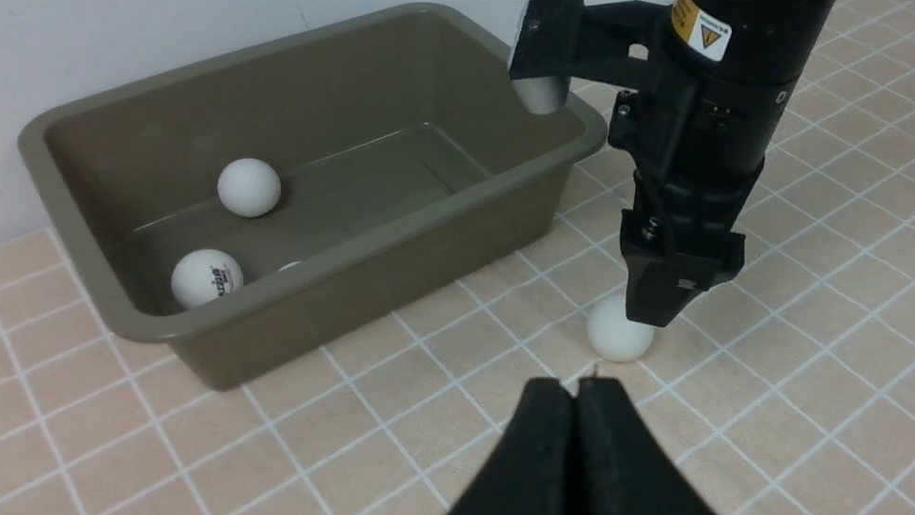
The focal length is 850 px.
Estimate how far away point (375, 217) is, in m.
0.60
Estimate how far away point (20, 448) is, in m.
0.46
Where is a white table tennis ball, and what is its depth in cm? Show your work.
Position in the image: (248, 182)
Edge pixels: (221, 173), (277, 201)
Span in pixels = sqrt((277 - 221)^2 + (201 - 173)^2) = 63 px
Physical span: about 4.1 cm
Depth = focal length * physical span / span in pixels = 850 * 4.1 / 63 = 55.3 cm
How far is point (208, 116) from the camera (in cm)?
57.8
